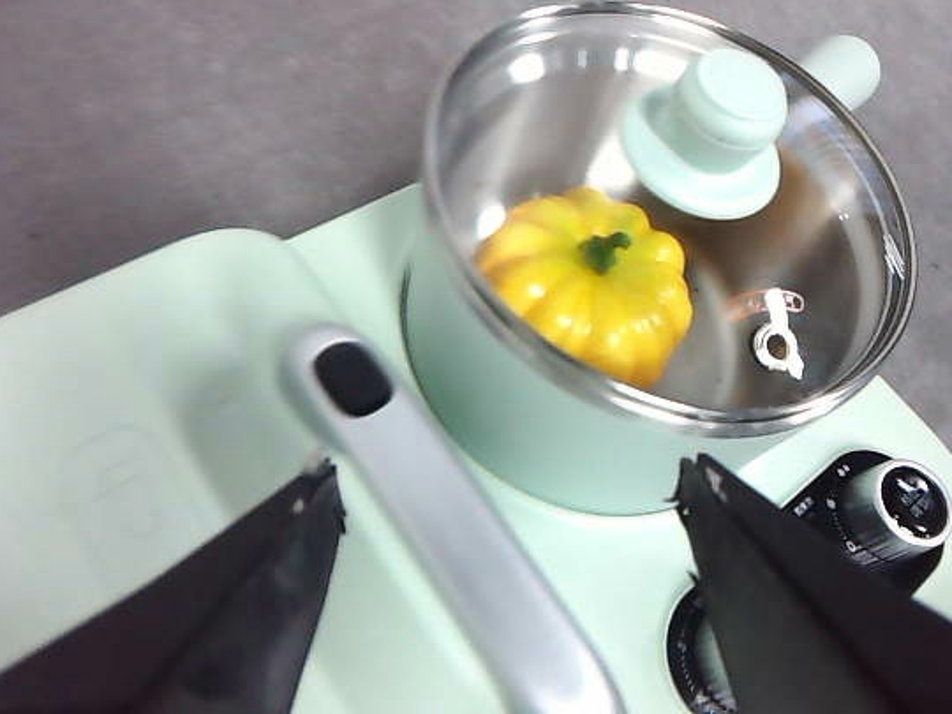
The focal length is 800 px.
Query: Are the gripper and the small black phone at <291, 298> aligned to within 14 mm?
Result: This photo doesn't show any small black phone.
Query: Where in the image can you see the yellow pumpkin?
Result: <589, 282>
